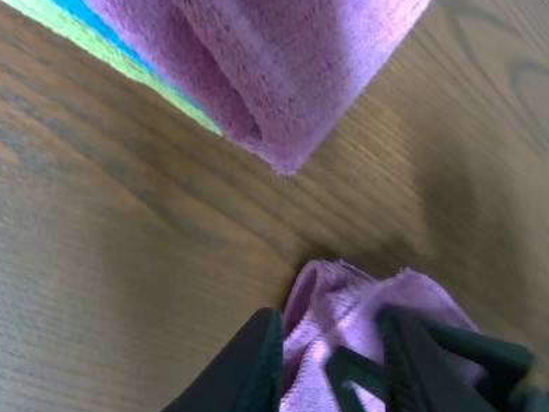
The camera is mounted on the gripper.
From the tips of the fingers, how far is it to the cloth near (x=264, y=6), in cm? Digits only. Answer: 12.5
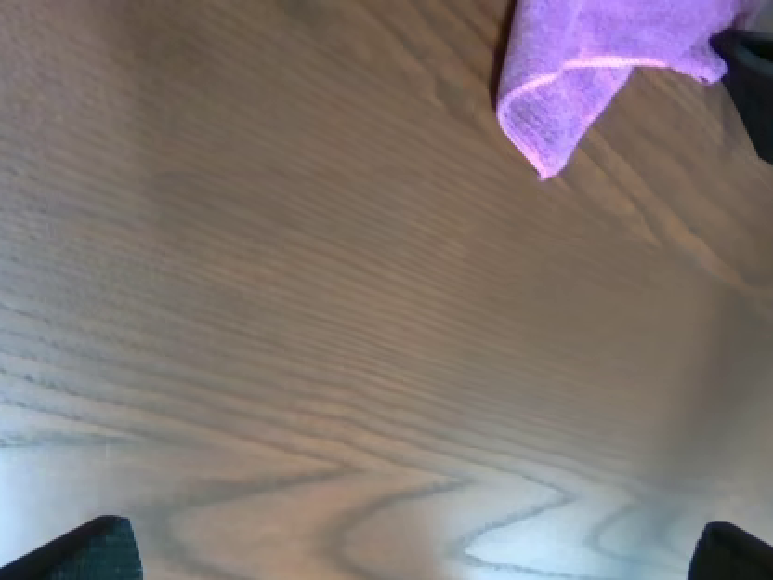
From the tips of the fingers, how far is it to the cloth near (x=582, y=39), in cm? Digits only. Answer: 26.9
